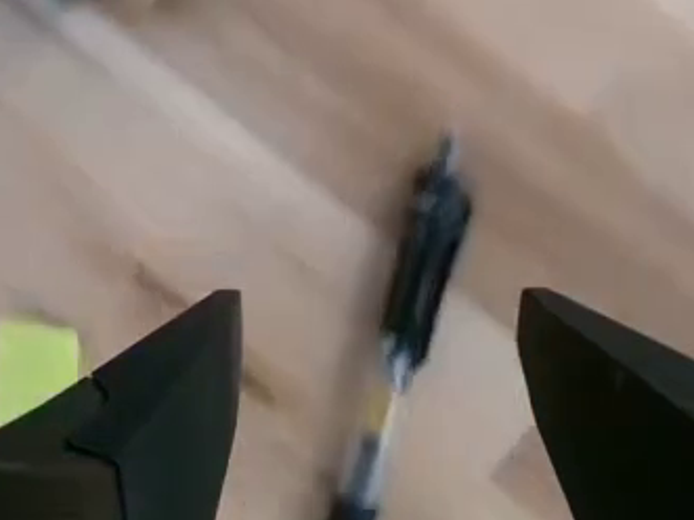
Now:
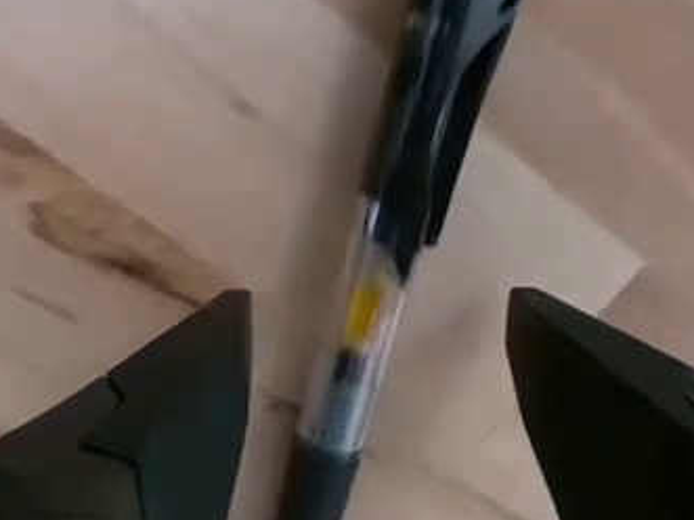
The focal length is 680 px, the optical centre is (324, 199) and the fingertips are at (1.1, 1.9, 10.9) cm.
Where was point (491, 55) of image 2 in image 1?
[454, 248]
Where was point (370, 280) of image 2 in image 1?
[383, 390]
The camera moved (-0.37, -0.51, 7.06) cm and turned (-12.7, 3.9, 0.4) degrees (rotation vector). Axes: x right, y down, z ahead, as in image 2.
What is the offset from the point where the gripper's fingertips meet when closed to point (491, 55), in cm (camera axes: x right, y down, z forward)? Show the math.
Match in image 1: (454, 248)
Lens distortion: small
With the camera's turn undone = (454, 248) rotated by (12.7, -3.9, -0.4) degrees = (407, 96)
Parallax in x = 407 − 491 = -84 px
Pixels from centre = 407 − 324 = 83 px
Depth = (focal length × move right − pixels from centre × move ahead) ÷ parallax = (680 × (-0.37) − 83 × 7.06) ÷ (-84) = (-251.6 − 585.98) ÷ (-84) = -837.58 ÷ (-84) = 10.0 cm
Right of the camera = (x − centre x) × depth ÷ focal length = (491 − 324) × 10.0 ÷ 680 = 2.5 cm
Down from the camera = (y − centre y) × depth ÷ focal length = (55 − 199) × 10.0 ÷ 680 = -2.1 cm
Offset = (right, down, depth) − fingertips = (2.5, -2.1, 10.0) − (1.1, 1.9, 10.9) = (1.4, -4.0, -0.9) cm
Between the fingers? no
